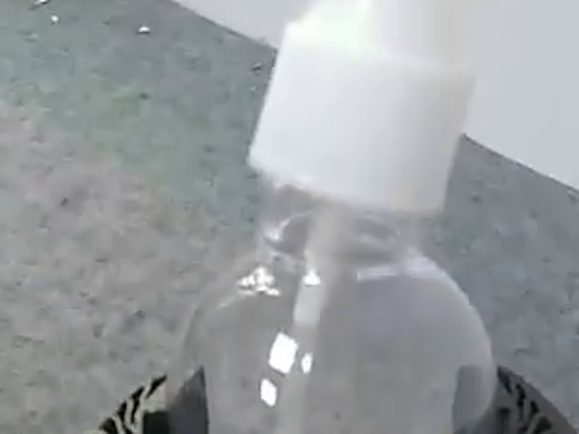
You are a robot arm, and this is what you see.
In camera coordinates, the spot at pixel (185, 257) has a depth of 41.7 centimeters.
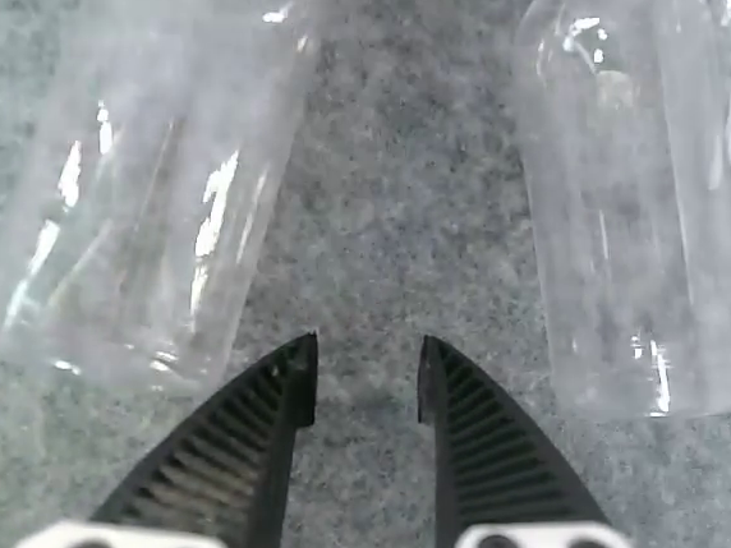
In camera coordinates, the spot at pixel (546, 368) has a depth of 14.6 centimeters.
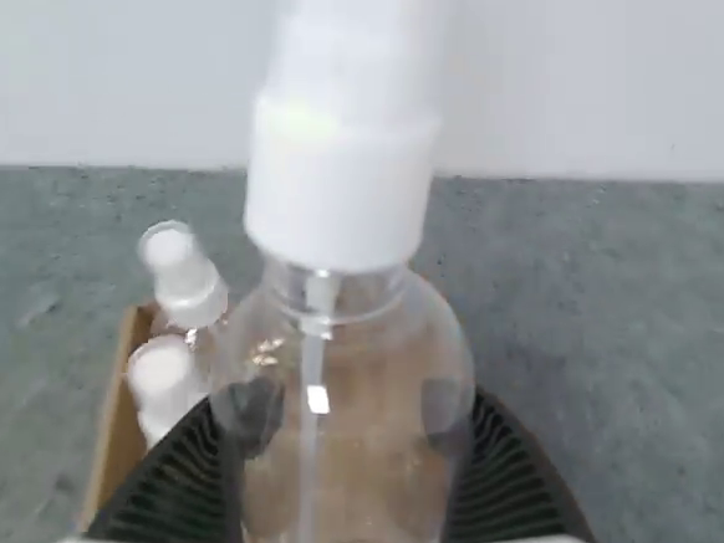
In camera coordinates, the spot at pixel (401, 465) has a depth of 9.9 centimeters.
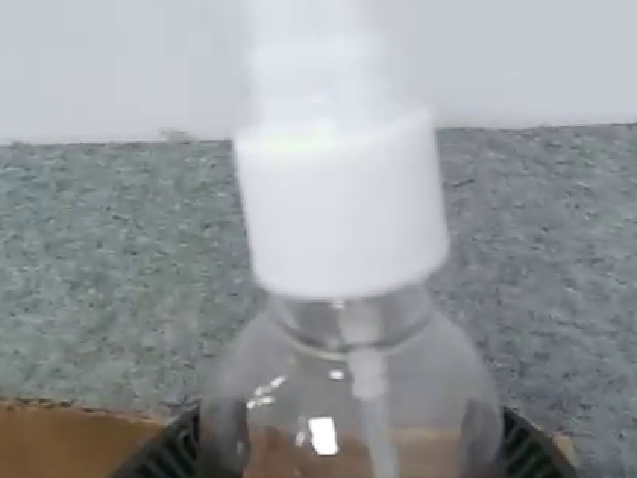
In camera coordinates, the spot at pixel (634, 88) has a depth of 33.5 centimeters.
